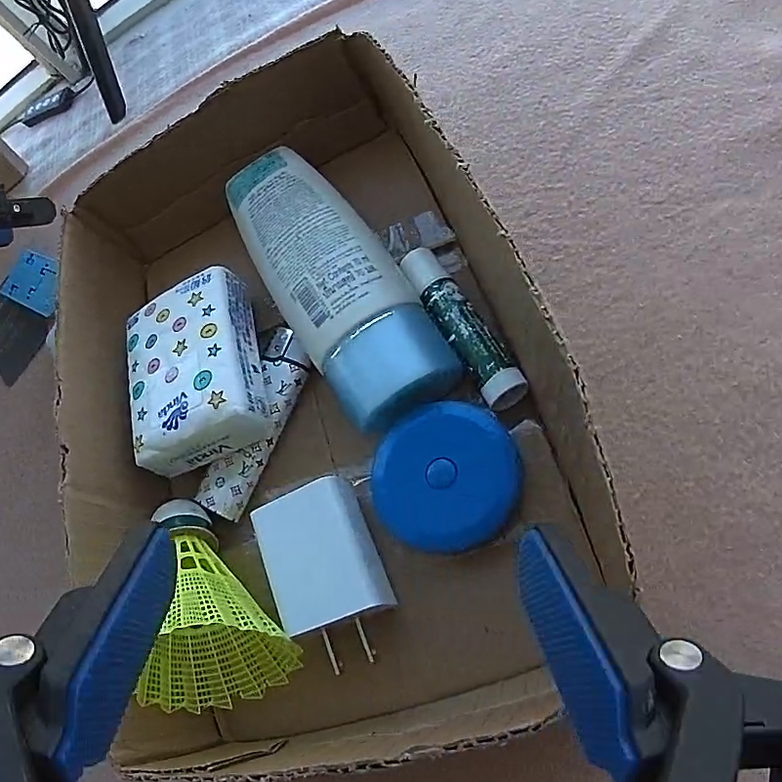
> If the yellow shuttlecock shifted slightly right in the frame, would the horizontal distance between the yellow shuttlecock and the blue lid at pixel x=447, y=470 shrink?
yes
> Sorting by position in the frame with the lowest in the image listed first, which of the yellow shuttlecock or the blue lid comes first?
the yellow shuttlecock
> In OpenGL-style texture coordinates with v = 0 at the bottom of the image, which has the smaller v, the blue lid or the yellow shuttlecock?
the yellow shuttlecock
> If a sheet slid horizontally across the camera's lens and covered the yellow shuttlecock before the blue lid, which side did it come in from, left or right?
left
